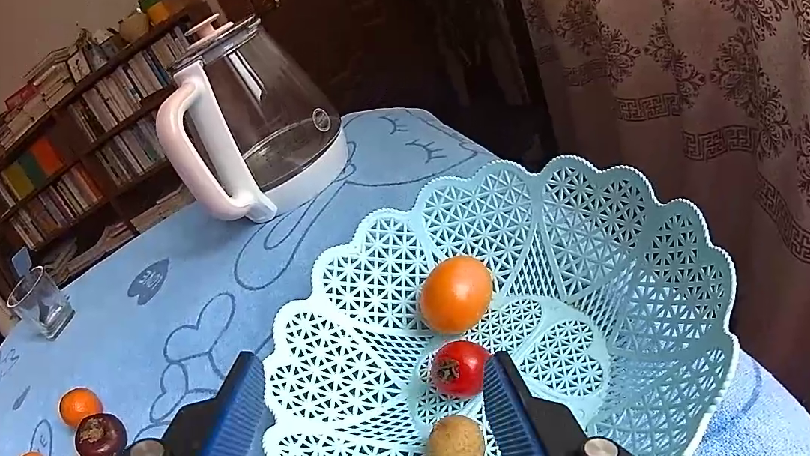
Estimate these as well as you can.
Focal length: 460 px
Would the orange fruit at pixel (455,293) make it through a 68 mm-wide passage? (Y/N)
Y

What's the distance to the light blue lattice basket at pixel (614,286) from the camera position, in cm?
21.3 cm

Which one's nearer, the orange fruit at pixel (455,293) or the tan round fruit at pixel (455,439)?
The tan round fruit

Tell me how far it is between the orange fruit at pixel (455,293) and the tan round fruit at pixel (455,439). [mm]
80 mm

